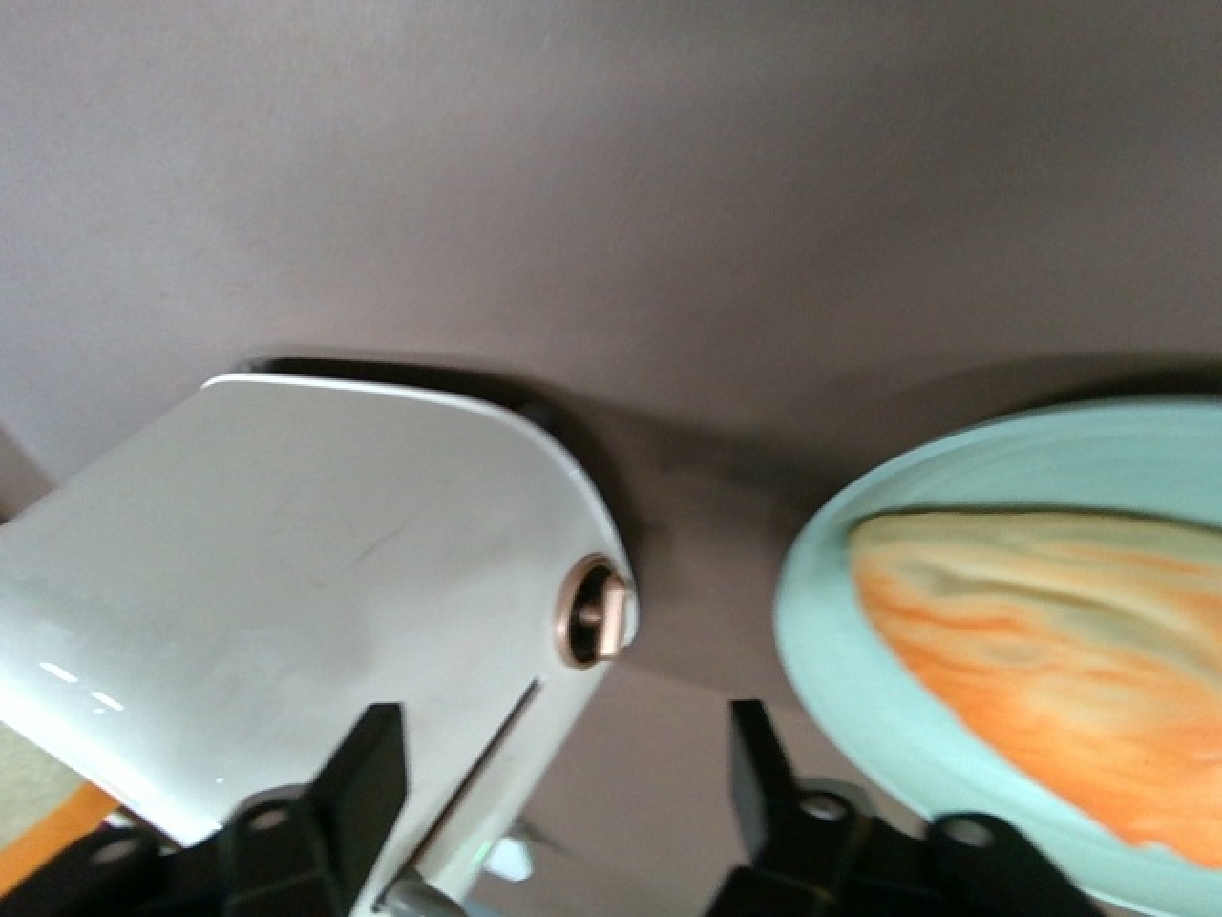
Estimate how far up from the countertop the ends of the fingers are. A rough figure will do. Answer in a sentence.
To bring its tips level with the countertop, the hand must descend 110 mm.
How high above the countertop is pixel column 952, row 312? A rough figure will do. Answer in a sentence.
Relative to the countertop, the height of pixel column 952, row 312 is 0 mm.
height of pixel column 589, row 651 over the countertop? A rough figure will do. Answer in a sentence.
Relative to the countertop, the height of pixel column 589, row 651 is 53 mm.
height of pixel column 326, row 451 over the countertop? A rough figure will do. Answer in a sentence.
Pixel column 326, row 451 is 54 mm above the countertop.
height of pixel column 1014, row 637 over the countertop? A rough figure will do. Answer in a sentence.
Relative to the countertop, the height of pixel column 1014, row 637 is 38 mm.
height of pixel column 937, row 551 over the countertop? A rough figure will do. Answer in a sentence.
Measured up from the countertop, pixel column 937, row 551 is at 22 mm.
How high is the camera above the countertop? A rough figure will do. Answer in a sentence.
The lens's height over the countertop is 175 mm.
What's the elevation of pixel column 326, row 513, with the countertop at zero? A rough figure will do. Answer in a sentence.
Pixel column 326, row 513 is 78 mm above the countertop.
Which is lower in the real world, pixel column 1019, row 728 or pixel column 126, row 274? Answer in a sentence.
The one that's lower is pixel column 126, row 274.
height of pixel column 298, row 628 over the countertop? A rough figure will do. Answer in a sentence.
Measured up from the countertop, pixel column 298, row 628 is at 114 mm.
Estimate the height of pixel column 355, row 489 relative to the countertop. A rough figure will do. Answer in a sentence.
Pixel column 355, row 489 is 67 mm above the countertop.
